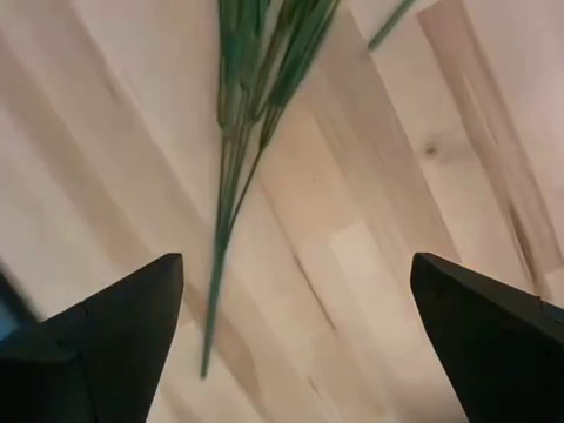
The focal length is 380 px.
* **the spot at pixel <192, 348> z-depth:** 0.279 meters
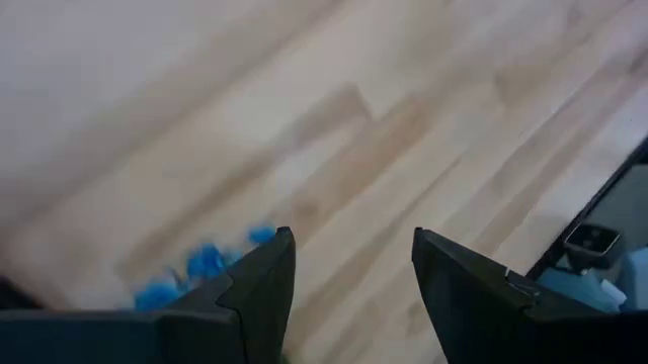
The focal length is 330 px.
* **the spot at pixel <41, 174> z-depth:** 0.212 meters
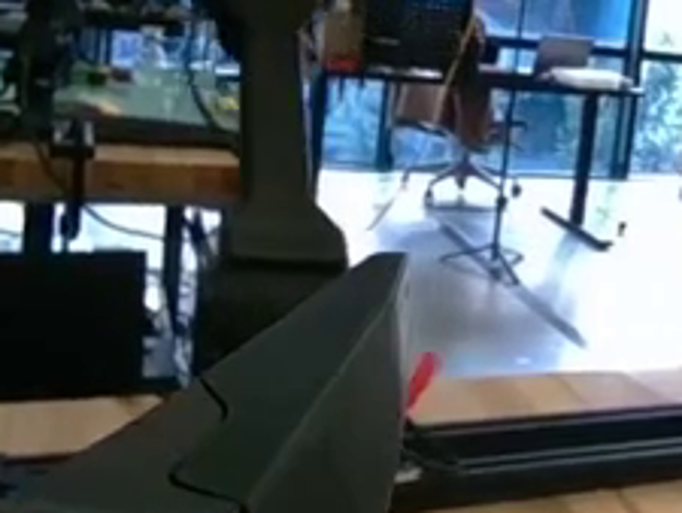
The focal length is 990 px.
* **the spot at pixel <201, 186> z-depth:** 1.533 meters
